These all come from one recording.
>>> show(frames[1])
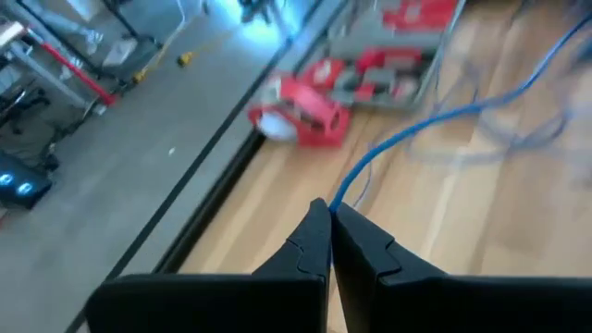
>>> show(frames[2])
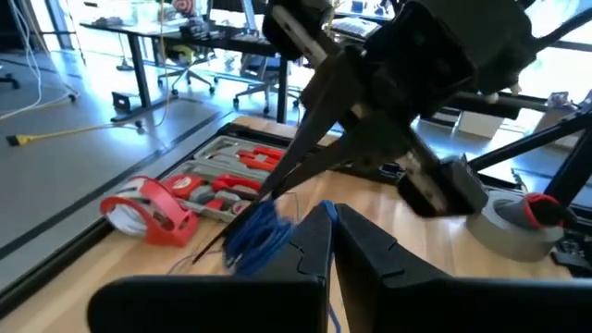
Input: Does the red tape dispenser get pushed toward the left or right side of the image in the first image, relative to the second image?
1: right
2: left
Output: 1
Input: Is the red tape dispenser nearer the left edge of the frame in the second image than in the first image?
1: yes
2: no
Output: 1
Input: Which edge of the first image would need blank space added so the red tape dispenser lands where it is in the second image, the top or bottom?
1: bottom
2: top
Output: 2
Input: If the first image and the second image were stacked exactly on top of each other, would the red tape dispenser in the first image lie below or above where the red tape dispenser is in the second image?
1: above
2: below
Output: 1
